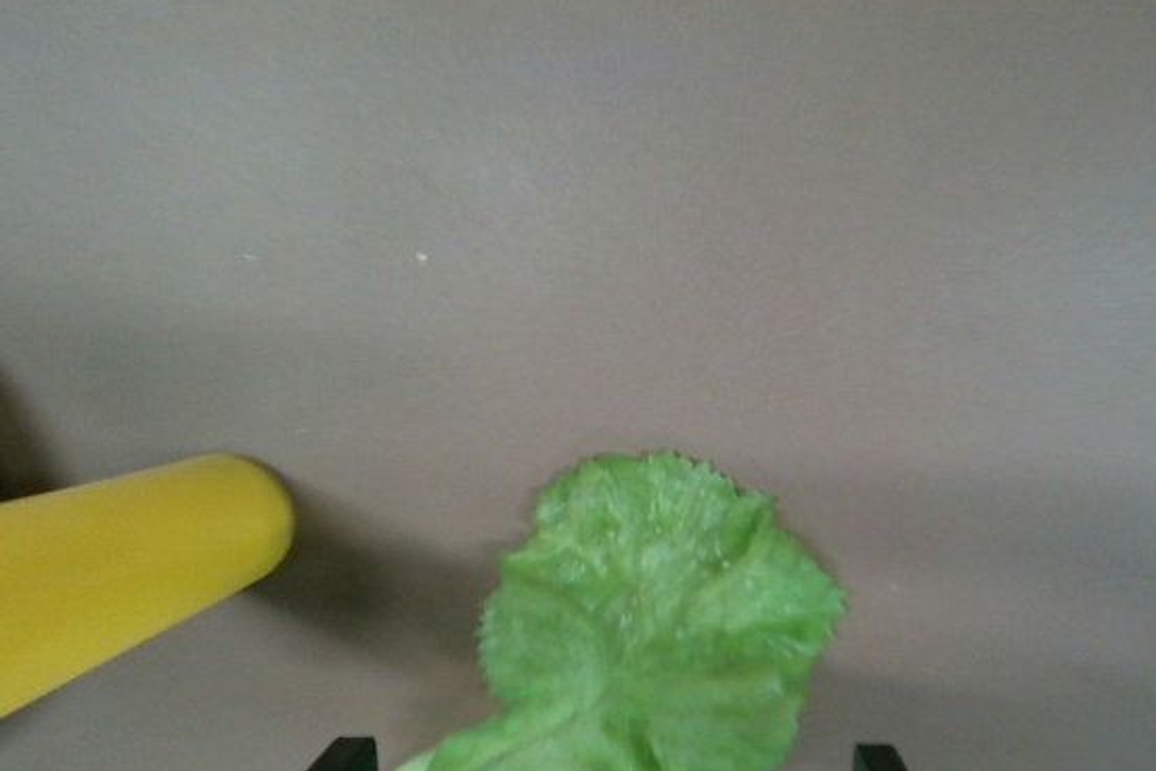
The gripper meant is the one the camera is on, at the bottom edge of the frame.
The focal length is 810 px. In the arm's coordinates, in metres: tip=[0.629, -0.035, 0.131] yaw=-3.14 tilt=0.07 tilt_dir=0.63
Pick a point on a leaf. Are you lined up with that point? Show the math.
Leaf: at (658, 625)
Spot straight below the gripper: (659, 589)
Gap right in the image ~ -0.001 m
Gap up in the image ~ -0.012 m
Image right, in the arm's axes = (cos(yaw), sin(yaw)) = (cos(-3.14), sin(-3.14)) = (-1.000, -0.002)
Image up, in the arm's axes = (-sin(yaw), cos(yaw)) = (0.002, -1.000)
Move = gap right * image right + gap up * image up = -0.001 * (-1.000, -0.002) + (-0.012) * (0.002, -1.000) = (0.001, 0.012) m
Target = tip + move = (0.629, -0.035) + (0.001, 0.012) = (0.630, -0.023) m
Distance to move = sqrt(0.001**2 + 0.012**2) = 0.012 m
Lined up (within 0.02 m)? 0.012 < 0.02, so yes
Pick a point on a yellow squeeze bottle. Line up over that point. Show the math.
Yellow squeeze bottle: at (109, 562)
Spot straight below the gripper: (659, 589)
Gap right in the image ~ -0.134 m
Gap up in the image ~ 0.030 m
Image right, in the arm's axes = (cos(yaw), sin(yaw)) = (cos(-3.14), sin(-3.14)) = (-1.000, -0.002)
Image up, in the arm's axes = (-sin(yaw), cos(yaw)) = (0.002, -1.000)
Move = gap right * image right + gap up * image up = -0.134 * (-1.000, -0.002) + 0.030 * (0.002, -1.000) = (0.134, -0.030) m
Target = tip + move = (0.629, -0.035) + (0.134, -0.030) = (0.763, -0.065) m
Distance to move = sqrt(0.134**2 + (-0.030)**2) = 0.137 m
Lined up already (within 0.02 m)? 0.137 >= 0.02, so no
